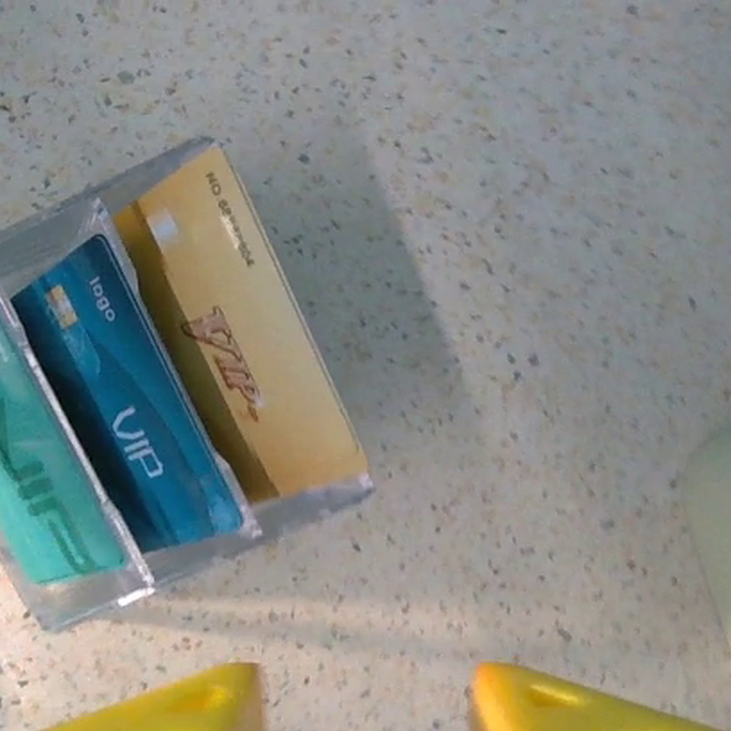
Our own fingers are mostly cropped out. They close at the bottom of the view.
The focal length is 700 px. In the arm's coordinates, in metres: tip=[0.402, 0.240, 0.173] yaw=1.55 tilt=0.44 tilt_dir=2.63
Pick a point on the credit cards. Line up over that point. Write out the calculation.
Credit cards: at (122, 404)
Where the gripper would land: (284, 536)
Gap right in the picture ≈ -0.044 m
Gap up in the picture ≈ 0.037 m
Picture right, in the arm's axes = (cos(yaw), sin(yaw)) = (cos(1.55), sin(1.55)) = (0.021, 1.000)
Picture up, in the arm's axes = (-sin(yaw), cos(yaw)) = (-1.000, 0.021)
Move = gap right × picture right + gap up × picture up = -0.044 × (0.021, 1.000) + 0.037 × (-1.000, 0.021) = (-0.038, -0.043) m
Target = tip + move = (0.402, 0.240) + (-0.038, -0.043) = (0.364, 0.197) m
Length of the move = √((-0.038)² + (-0.043)²) = 0.057 m
Already lined up (within 0.02 m)? 0.057 ≥ 0.02, so no
